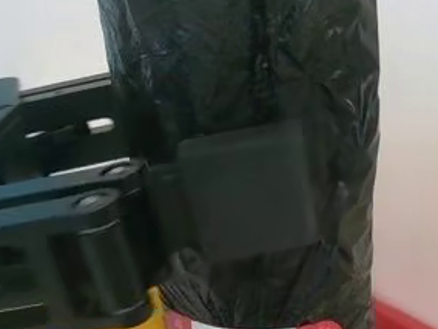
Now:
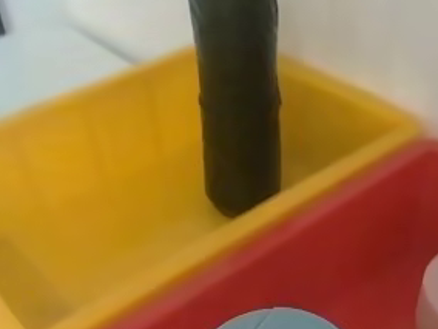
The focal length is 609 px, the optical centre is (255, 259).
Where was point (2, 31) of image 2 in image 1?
out of view
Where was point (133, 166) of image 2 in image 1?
hidden
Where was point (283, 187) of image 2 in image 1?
hidden
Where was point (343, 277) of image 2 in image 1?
out of view
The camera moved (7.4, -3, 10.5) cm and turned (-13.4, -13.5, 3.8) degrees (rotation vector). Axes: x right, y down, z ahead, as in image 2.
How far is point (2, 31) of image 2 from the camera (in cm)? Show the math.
Same point in image 1: out of view, so can't triangulate
Depth ≈ 78.9 cm
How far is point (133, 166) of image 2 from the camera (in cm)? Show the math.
Same point in image 1: hidden, so can't triangulate
Depth ≈ 40.8 cm
